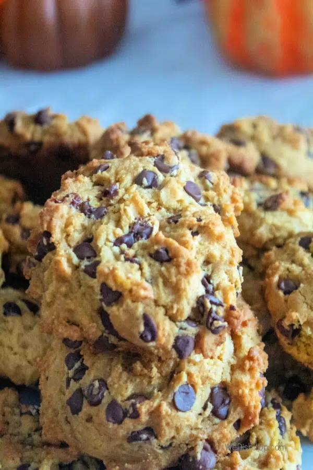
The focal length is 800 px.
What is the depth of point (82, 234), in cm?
23.7
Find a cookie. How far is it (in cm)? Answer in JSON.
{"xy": [137, 253], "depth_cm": 23.1}
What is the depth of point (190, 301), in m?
0.226
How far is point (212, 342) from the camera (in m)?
0.227
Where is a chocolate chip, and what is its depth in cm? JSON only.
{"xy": [219, 402], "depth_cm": 23.8}
